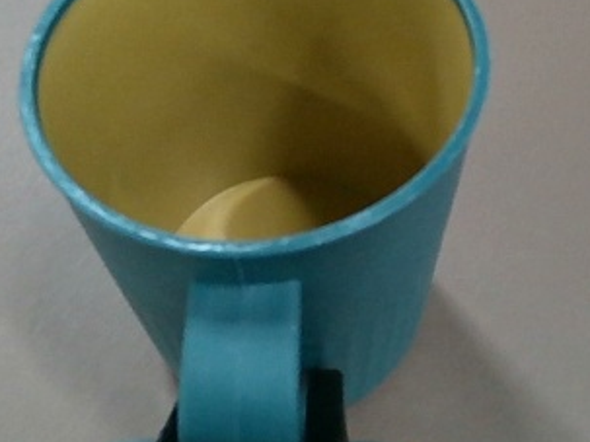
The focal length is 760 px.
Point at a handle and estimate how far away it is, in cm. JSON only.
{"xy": [240, 388], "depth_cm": 10.9}
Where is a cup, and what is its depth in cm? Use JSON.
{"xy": [254, 82], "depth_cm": 18.1}
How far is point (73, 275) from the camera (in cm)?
22.6
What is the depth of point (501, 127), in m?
0.25
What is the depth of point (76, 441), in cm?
19.6
